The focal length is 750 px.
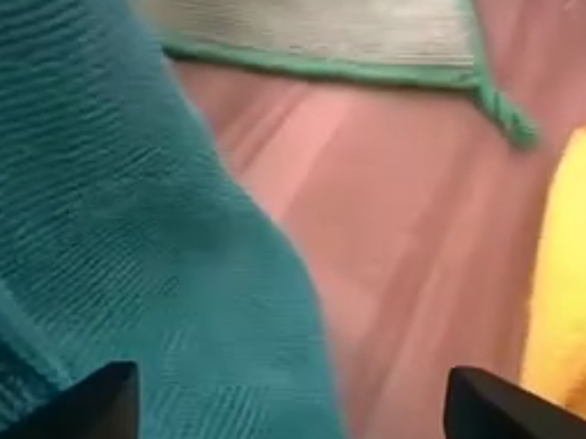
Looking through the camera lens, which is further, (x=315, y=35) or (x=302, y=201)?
(x=315, y=35)

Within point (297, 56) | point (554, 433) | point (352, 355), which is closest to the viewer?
point (554, 433)

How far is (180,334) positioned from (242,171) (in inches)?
2.75

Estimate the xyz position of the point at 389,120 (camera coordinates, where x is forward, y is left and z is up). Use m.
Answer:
(0.233, -0.029, 0.030)

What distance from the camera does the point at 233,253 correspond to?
0.552 feet

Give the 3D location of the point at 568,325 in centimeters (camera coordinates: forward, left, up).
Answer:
(17.8, -6.4, -2.5)

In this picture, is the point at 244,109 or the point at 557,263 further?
the point at 244,109

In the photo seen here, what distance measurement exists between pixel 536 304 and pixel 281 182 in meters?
0.074

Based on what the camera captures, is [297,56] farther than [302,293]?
Yes

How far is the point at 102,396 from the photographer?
0.291ft

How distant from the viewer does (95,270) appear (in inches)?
5.56

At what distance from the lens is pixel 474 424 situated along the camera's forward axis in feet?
0.310

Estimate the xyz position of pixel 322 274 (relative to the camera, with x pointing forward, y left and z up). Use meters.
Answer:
(0.195, -0.007, -0.015)

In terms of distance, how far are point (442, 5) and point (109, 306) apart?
175 millimetres

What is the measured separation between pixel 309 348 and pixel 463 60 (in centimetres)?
12.6

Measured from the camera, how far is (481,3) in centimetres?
27.6

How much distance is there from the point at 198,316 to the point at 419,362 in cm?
6.1

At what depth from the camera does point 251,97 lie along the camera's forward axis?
8.96 inches

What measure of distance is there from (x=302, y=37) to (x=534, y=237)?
0.315ft

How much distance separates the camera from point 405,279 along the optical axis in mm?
200

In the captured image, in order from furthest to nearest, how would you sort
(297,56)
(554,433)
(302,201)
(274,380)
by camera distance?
(297,56) → (302,201) → (274,380) → (554,433)

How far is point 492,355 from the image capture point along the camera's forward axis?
0.627 ft

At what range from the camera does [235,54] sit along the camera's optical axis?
0.235 m
